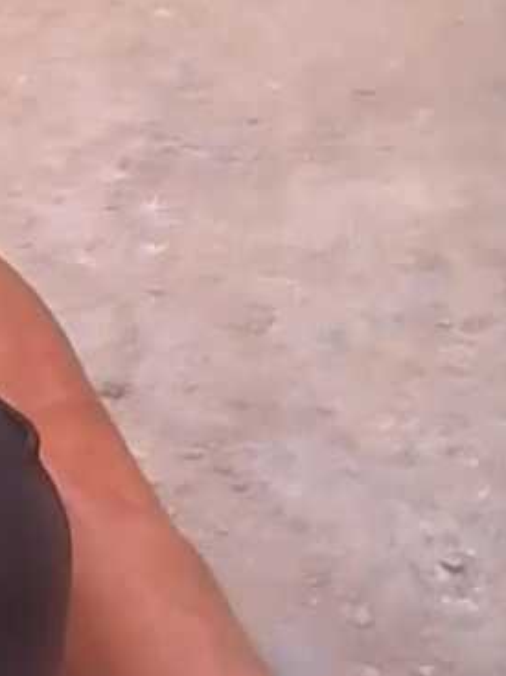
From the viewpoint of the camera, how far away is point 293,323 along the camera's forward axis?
27.40 inches

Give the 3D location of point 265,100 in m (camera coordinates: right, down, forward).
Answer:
(0.009, -0.178, 0.811)

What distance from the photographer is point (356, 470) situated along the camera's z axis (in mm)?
635

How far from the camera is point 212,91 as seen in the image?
0.821 meters

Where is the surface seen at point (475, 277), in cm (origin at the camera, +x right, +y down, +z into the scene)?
(14.4, -3.9, 70.6)

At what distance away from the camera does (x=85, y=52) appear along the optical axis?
87.1 cm

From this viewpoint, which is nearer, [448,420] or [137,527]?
[137,527]

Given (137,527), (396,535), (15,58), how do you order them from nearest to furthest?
1. (137,527)
2. (396,535)
3. (15,58)

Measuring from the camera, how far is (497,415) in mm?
648

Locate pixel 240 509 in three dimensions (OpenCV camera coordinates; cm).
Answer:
(-0.7, 9.3, 63.2)

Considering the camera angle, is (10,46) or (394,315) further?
(10,46)

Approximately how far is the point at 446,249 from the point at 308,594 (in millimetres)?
244

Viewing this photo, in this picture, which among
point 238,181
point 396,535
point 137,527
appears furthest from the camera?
point 238,181

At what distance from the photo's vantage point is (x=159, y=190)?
773 mm

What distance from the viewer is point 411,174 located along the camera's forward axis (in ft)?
2.484

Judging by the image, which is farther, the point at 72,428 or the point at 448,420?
the point at 448,420

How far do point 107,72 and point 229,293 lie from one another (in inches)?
9.71

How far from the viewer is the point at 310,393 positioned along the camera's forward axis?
26.20 inches

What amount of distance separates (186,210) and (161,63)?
158 mm

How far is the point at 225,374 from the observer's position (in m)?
0.680

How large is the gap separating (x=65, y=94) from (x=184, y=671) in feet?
1.947

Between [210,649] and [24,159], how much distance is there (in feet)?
1.759
